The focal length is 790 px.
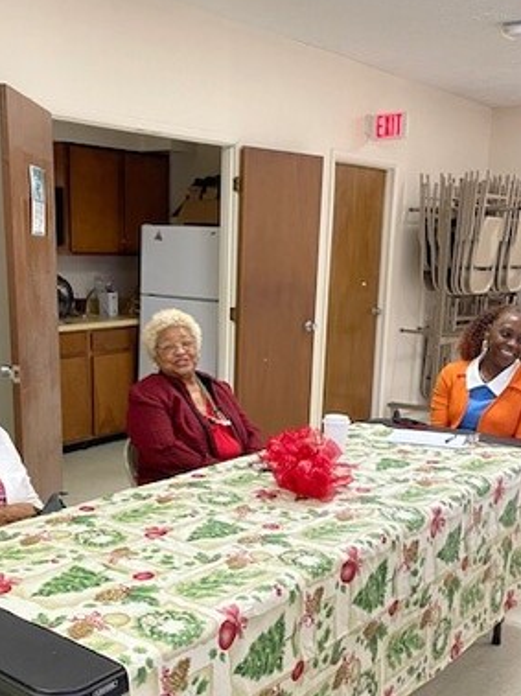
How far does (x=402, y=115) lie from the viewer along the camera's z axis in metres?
5.94

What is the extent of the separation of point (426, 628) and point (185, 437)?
1088 mm

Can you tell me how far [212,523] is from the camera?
191cm

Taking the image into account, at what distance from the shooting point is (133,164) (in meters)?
6.23

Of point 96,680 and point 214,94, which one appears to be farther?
point 214,94

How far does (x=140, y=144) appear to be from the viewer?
20.8 feet

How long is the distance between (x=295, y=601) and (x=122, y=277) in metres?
5.19

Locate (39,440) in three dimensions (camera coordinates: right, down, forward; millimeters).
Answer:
(-995, 418, 3458)

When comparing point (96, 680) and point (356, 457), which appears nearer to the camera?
point (96, 680)

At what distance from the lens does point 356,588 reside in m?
1.79

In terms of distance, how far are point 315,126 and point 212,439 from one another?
3163 millimetres

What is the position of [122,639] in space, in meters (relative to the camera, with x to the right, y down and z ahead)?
(-0.24, 0.51, 1.31)

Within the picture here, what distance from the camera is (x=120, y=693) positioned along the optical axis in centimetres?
122

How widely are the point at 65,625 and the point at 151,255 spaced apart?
4359 millimetres

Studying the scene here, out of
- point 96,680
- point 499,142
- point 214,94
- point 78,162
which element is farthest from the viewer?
point 499,142

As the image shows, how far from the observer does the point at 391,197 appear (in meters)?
6.40

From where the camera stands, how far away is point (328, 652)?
1728 mm

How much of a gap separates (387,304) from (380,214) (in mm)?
712

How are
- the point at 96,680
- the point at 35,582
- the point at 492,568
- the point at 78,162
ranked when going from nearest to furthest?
the point at 96,680
the point at 35,582
the point at 492,568
the point at 78,162

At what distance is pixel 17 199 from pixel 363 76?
343 cm

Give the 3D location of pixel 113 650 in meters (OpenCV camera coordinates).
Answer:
(-0.25, 0.51, 1.28)

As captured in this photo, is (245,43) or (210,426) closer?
(210,426)

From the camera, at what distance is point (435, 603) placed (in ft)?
7.19
